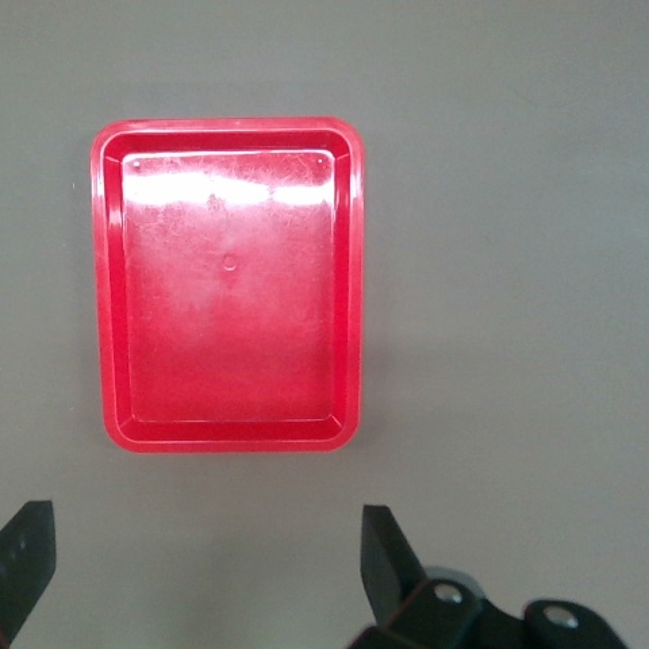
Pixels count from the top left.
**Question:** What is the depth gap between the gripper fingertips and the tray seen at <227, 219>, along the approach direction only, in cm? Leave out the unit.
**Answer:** 39.2

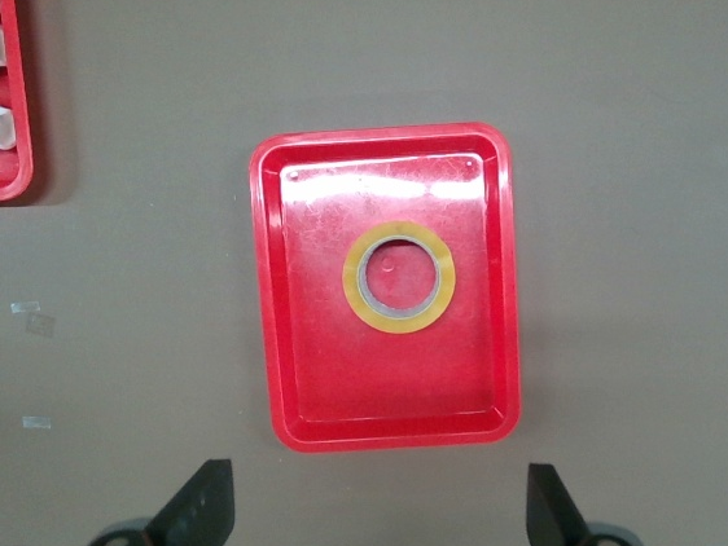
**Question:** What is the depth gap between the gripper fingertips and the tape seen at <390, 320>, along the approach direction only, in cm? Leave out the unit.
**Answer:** 34.0

